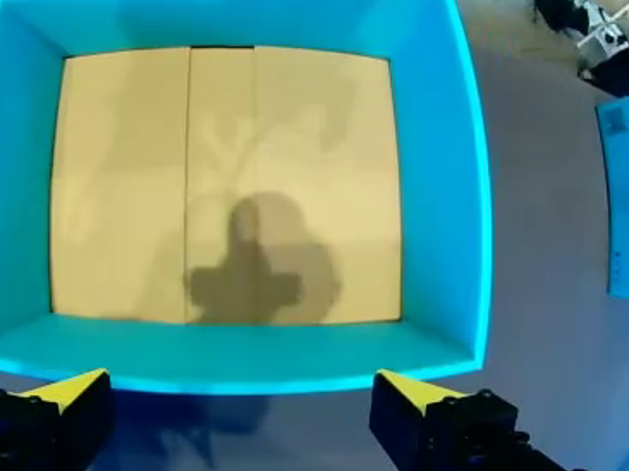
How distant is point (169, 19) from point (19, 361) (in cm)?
30.7

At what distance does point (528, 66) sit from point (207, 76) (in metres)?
0.439

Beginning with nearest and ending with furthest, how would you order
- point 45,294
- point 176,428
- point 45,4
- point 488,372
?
point 45,4 < point 45,294 < point 176,428 < point 488,372

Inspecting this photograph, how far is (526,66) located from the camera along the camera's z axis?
16.45 inches

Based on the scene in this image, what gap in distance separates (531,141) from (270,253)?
37.0 cm

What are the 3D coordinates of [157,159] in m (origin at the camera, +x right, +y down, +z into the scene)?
(-0.147, -0.074, 0.316)

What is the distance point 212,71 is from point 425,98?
0.206 metres

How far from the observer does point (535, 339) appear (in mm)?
411

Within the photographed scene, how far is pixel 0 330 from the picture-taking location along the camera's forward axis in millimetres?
200

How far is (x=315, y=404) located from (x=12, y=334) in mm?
296

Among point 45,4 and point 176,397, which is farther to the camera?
point 176,397

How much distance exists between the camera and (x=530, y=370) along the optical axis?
410 millimetres

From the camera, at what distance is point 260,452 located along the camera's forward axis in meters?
0.338

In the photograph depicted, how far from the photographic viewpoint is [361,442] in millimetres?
361

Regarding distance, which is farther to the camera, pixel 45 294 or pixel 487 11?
pixel 487 11

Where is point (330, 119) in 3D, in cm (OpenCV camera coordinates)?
(1.9, -11.5, 35.1)

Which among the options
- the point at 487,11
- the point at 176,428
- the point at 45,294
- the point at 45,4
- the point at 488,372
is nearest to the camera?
the point at 45,4

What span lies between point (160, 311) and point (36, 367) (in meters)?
0.147

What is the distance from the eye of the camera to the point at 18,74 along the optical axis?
0.214 meters

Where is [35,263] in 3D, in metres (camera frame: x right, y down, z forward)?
(-0.257, 0.027, 0.265)

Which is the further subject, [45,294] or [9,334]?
[45,294]

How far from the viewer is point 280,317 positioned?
0.339 m

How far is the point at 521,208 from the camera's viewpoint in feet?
1.326
